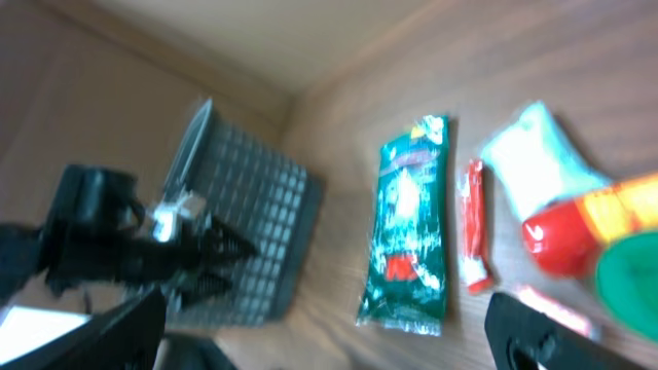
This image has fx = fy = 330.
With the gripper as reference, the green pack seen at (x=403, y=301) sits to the right.
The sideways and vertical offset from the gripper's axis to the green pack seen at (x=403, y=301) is 10 cm right and 24 cm down.
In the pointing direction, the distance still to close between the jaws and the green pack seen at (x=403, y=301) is 25 cm.
